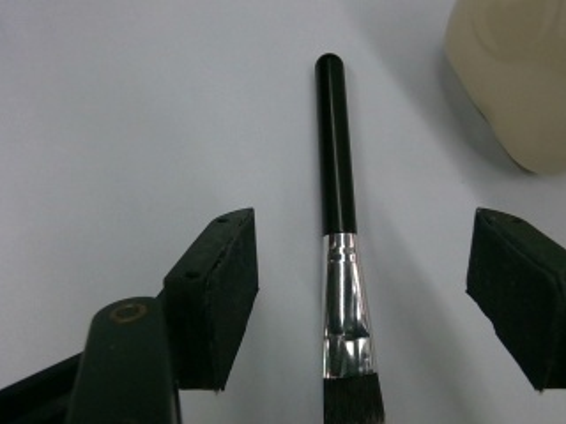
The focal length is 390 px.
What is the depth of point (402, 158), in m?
0.152
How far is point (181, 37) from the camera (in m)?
0.160
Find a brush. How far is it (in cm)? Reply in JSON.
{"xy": [354, 407], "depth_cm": 11.7}
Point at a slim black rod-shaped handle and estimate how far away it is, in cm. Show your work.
Location: (338, 207)
Edges: (318, 144), (348, 142)
Size in the image = sqrt((348 - 318)^2 + (144 - 142)^2) = 30 px
Real size ≈ 1.1 cm
Depth = focal length * real size / size in the image = 390 * 1.1 / 30 = 14.3 cm
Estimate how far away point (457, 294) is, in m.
0.137
